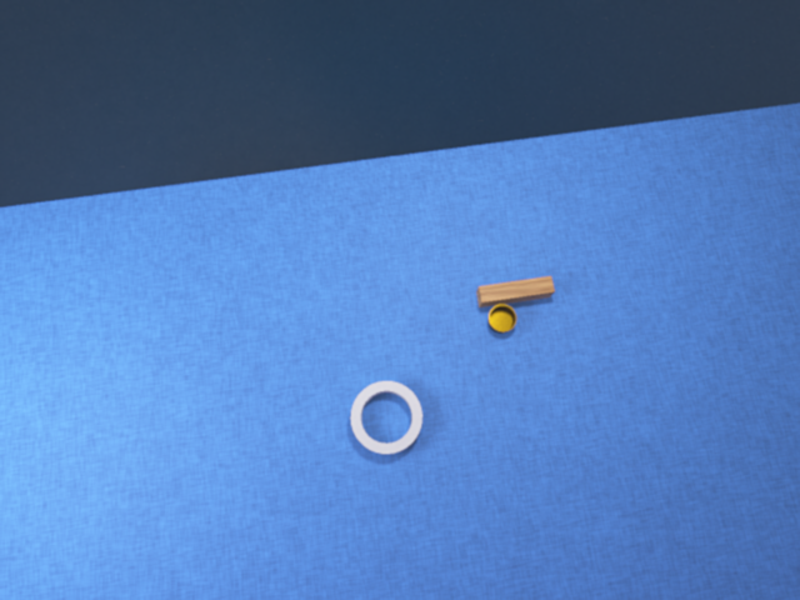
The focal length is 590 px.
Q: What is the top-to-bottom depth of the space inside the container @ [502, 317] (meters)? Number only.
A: 0.020
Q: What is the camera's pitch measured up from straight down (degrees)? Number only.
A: 15
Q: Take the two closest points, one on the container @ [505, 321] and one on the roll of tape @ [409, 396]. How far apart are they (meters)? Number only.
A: 0.158
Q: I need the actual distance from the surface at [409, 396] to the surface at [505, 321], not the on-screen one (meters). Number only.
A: 0.194
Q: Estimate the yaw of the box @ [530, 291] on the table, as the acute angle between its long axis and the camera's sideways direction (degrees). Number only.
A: 9
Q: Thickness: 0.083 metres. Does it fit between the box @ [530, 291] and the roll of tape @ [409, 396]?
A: Yes
